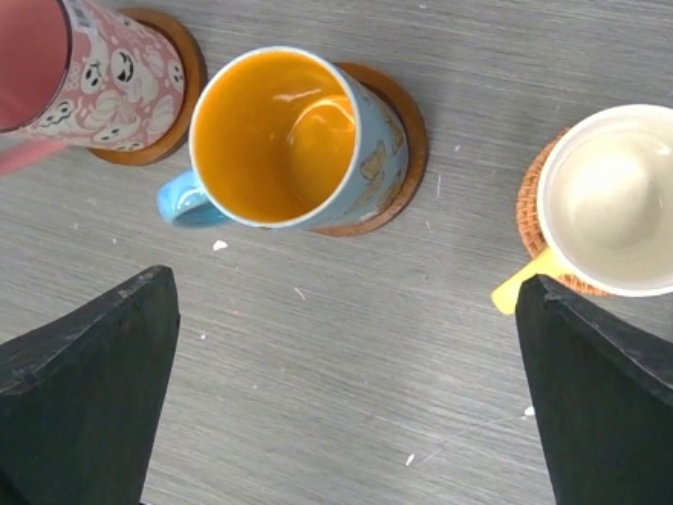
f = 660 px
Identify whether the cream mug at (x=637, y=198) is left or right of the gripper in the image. I'd say right.
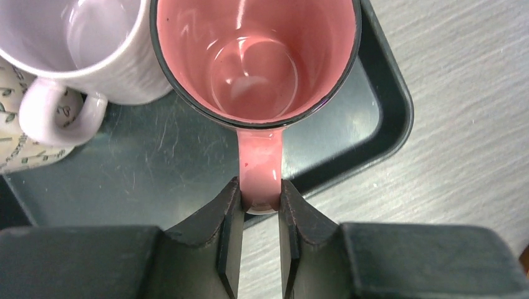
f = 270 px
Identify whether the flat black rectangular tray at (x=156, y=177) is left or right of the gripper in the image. I'd say left.
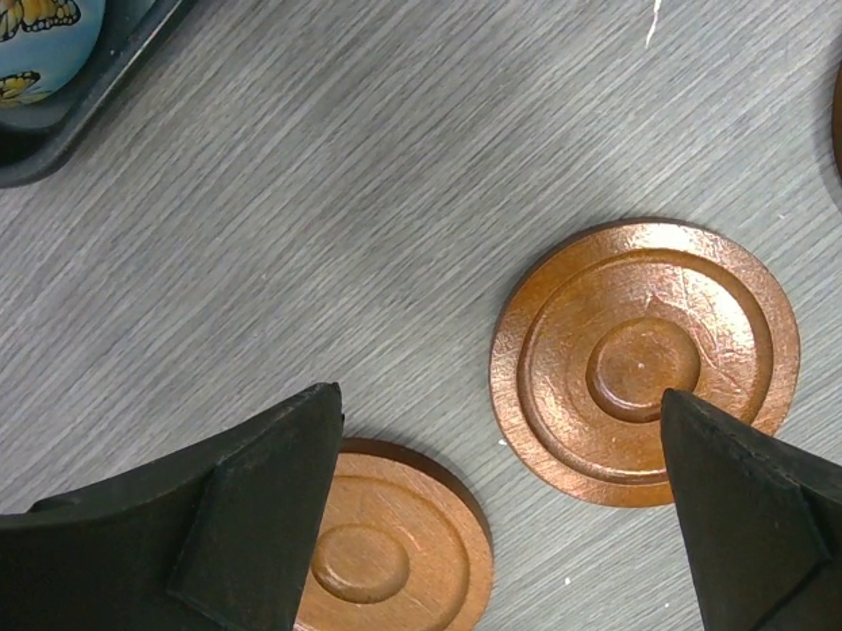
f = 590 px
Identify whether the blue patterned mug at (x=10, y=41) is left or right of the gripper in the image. I'd say left.
